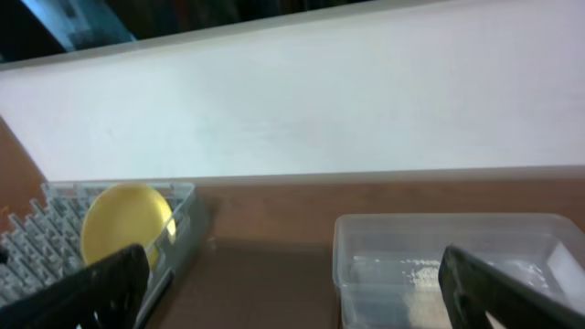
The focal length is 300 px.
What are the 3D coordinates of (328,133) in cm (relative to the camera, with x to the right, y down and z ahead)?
(9.0, -6.8, 68.9)

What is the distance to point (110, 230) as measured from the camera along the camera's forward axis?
487mm

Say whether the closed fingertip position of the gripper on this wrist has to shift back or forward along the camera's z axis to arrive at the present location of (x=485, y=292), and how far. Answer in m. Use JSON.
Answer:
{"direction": "back", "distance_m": 0.022}

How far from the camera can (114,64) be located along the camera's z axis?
0.70 meters

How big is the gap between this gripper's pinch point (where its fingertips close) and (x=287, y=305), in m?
0.42

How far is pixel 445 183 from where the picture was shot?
2.123ft

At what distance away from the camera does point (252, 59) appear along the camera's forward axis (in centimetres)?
63.0

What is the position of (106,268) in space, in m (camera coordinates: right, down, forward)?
(-0.047, 0.027, 0.076)

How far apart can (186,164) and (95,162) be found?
1.017ft

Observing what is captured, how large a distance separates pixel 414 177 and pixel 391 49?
0.29 meters

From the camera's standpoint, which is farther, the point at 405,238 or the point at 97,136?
the point at 97,136

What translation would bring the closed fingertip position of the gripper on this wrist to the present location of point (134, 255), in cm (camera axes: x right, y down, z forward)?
(-4.6, -0.7, -0.6)

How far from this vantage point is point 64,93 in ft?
2.54

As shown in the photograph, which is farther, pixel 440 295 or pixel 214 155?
pixel 214 155

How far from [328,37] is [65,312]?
1.957 feet

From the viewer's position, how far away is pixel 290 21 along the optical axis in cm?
57.3

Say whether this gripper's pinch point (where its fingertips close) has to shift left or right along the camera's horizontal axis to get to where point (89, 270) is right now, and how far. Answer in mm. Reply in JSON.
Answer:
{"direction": "left", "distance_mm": 49}

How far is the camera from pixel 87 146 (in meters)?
0.87

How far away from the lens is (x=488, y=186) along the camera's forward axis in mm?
612

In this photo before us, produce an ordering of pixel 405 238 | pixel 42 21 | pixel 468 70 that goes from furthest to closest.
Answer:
pixel 42 21 > pixel 468 70 > pixel 405 238

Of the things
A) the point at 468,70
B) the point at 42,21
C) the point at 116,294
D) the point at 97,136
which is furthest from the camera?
the point at 97,136

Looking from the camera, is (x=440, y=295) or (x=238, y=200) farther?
(x=238, y=200)

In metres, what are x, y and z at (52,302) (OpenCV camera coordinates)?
(-0.049, 0.028, 0.060)

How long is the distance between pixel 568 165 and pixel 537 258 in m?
0.30

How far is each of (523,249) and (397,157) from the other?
0.30 m

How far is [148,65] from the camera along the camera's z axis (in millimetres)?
683

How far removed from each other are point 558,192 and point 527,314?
68.8cm
